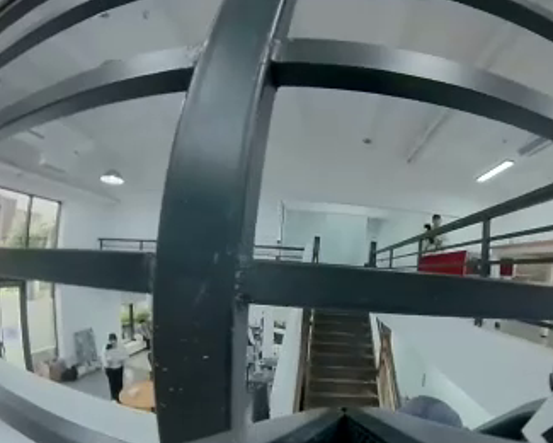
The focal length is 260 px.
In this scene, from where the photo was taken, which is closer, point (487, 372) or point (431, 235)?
point (487, 372)

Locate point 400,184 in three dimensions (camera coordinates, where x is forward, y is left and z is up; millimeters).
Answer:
(6327, -3170, 1071)

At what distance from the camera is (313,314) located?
5.252 metres

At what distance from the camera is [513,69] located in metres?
2.613

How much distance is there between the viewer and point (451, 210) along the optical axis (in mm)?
5908

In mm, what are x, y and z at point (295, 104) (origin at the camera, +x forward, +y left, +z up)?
(5314, -307, 2394)

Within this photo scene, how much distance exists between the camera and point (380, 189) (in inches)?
253.10

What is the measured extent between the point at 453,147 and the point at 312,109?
10.700ft

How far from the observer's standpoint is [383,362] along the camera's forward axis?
3539 mm

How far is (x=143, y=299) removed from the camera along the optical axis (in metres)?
10.027

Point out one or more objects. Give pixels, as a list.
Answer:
- post (218, 181)

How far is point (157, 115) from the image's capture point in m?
5.670

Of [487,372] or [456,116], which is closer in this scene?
[487,372]

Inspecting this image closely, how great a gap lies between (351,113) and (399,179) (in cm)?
231.6

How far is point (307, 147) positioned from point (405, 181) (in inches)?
106.96

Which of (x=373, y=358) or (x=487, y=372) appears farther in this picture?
(x=373, y=358)

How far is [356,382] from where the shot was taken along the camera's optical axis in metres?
3.616

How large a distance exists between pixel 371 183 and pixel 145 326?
9.676 metres
